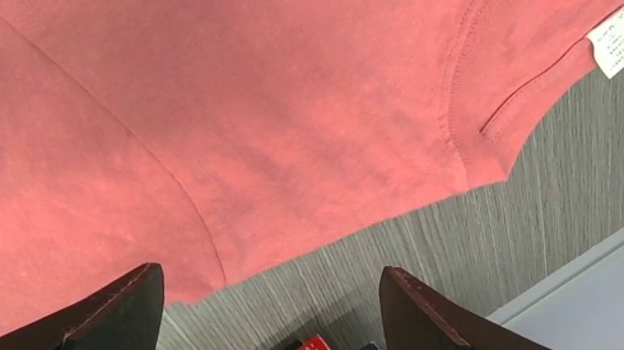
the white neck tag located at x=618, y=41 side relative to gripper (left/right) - right
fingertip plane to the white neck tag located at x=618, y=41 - 149 mm
